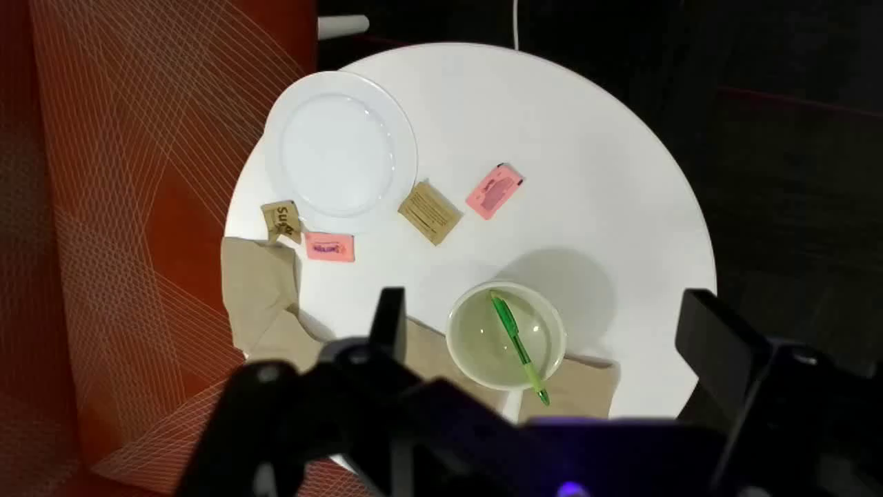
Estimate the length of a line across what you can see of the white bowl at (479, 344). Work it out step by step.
Real size ≈ 13.5 cm
Edges: (447, 324), (565, 348)
Size in pixels = √((565 − 447)² + (348 − 324)²) = 120 px
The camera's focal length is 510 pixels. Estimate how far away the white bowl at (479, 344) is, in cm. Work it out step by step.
Depth = focal length × real size ÷ size in pixels = 510 × 13.5 ÷ 120 = 57.4 cm
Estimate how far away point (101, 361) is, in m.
0.96
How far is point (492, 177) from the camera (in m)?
0.56
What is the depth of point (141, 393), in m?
0.96
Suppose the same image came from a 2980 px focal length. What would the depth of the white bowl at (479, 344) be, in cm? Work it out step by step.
Depth = focal length × real size ÷ size in pixels = 2980 × 13.5 ÷ 120 = 335.2 cm
